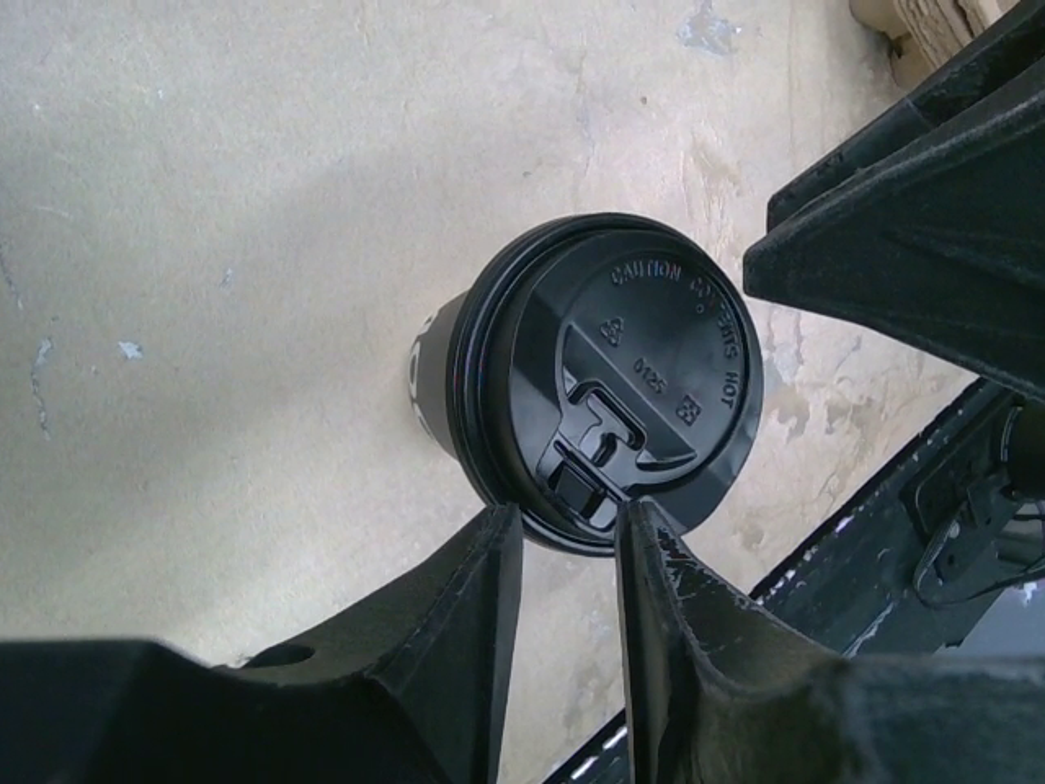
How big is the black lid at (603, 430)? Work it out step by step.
Physical size ≈ 8.4 cm
Opposite edges: (595, 554), (618, 215)
Apparent size = √((618 − 595)² + (554 − 215)²) = 340 px
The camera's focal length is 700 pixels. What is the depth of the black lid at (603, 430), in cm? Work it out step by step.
Distance from the camera = focal length × physical size ÷ apparent size = 700 × 8.4 ÷ 340 = 17.3 cm
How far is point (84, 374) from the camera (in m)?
0.214
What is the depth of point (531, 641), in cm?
29.4
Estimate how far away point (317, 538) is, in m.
0.250
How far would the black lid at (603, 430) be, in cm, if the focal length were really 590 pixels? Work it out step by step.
Distance from the camera = focal length × physical size ÷ apparent size = 590 × 8.4 ÷ 340 = 14.6 cm
